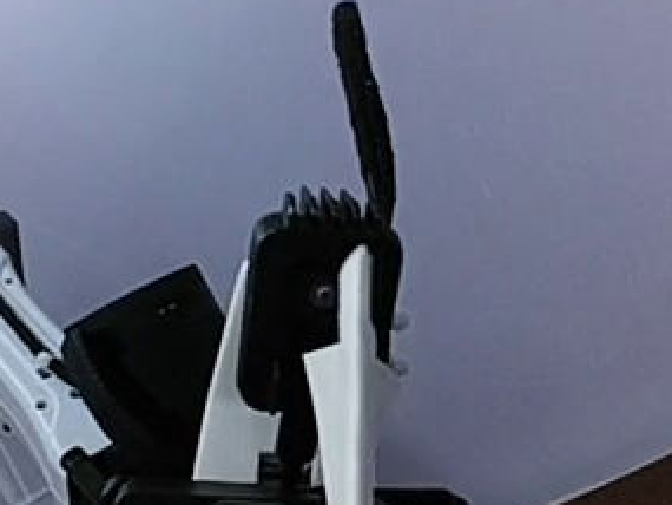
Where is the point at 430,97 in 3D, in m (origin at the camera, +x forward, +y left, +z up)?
(0.711, -0.085, 0.139)

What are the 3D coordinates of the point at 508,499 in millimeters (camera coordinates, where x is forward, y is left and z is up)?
(797, -178, -258)

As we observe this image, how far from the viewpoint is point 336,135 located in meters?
0.702

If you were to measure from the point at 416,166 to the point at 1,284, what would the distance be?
0.408m

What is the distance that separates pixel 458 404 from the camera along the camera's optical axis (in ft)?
2.519

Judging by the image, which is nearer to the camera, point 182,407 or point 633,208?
point 182,407

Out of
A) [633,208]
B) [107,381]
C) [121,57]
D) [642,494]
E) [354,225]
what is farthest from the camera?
[633,208]

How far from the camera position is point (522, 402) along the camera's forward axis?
2.556 feet

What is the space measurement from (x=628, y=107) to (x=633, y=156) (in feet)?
0.162

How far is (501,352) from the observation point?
0.766 metres

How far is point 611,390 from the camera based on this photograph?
0.795 metres

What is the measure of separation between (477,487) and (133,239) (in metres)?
0.421

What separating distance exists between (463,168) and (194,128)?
0.246 meters

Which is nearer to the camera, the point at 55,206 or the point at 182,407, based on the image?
the point at 182,407

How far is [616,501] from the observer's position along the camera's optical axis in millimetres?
714

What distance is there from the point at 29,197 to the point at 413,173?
346 mm

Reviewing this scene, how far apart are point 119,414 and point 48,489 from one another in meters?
0.266

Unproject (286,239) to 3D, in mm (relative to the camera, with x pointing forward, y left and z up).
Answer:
(185, 11, 3)

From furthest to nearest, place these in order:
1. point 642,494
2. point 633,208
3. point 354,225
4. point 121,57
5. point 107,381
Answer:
point 633,208, point 642,494, point 121,57, point 107,381, point 354,225

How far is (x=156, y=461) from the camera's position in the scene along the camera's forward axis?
25.9 centimetres

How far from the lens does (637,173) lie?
758 mm

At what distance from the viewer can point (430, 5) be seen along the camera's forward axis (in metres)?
0.696
